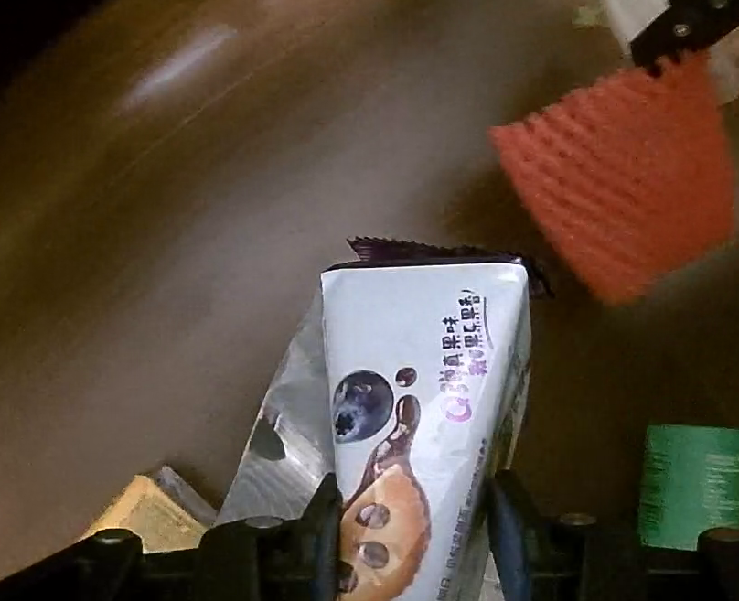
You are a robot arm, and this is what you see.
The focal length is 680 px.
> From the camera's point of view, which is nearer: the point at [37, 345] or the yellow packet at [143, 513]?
Pretty sure it's the yellow packet at [143, 513].
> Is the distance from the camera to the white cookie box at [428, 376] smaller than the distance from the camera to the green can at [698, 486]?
Yes
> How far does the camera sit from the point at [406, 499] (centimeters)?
Depth: 12.0 cm.
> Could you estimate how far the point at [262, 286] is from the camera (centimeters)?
28.7 cm, roughly.
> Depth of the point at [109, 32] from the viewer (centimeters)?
It's 29.5 cm away.
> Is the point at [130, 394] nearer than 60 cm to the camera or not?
Yes
